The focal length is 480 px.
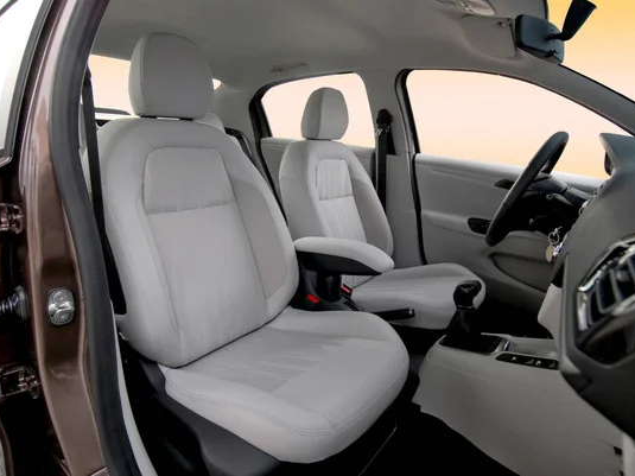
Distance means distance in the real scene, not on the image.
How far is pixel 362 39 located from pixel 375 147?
29.6 inches

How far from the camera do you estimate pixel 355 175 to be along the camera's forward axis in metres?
2.80

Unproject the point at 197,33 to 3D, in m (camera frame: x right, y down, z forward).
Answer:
(-0.69, -1.17, 2.76)

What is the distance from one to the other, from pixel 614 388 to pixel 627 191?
0.38 meters

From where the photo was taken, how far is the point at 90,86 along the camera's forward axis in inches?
41.1

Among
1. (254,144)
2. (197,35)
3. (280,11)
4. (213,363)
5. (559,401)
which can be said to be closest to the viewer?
(559,401)

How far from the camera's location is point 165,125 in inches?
59.4

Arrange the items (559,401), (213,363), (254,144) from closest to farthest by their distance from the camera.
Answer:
(559,401) → (213,363) → (254,144)

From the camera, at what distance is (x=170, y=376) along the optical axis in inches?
53.2

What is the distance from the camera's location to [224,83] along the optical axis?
4070mm

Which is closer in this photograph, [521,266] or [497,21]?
[497,21]

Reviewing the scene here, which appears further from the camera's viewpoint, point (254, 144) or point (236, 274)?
point (254, 144)

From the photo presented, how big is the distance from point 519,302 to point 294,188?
4.25ft

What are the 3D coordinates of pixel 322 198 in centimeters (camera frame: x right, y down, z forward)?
(3, -21, 257)

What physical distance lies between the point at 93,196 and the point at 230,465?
704mm

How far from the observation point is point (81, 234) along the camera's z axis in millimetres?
877

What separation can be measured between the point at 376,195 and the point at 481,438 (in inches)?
67.3

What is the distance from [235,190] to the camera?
1.71m

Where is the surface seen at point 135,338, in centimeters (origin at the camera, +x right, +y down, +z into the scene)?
(-50, 28, 132)

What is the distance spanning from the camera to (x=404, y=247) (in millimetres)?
3059

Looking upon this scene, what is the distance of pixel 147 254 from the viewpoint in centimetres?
133

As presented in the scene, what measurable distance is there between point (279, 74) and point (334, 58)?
26.0 inches

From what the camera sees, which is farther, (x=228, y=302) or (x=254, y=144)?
(x=254, y=144)
